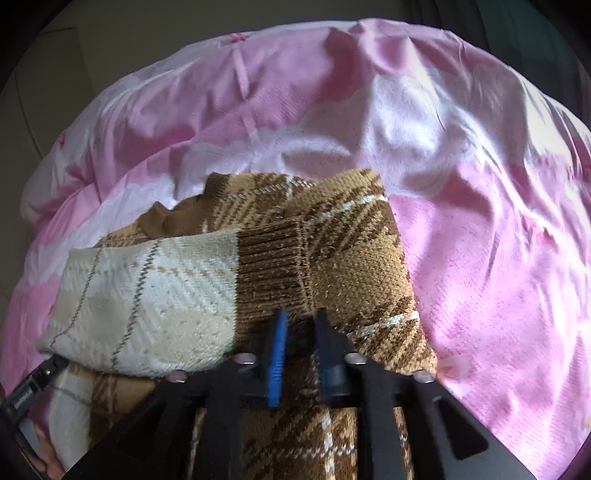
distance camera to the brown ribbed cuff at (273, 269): 135 mm.
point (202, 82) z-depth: 234 mm.
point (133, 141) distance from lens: 278 mm.
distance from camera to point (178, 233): 203 mm.
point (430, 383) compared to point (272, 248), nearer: Point (430, 383).
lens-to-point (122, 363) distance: 108 mm.
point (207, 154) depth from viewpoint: 227 mm.
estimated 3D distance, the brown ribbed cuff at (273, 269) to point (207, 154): 177 mm.
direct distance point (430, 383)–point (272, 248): 113 mm.
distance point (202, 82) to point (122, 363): 341 mm.
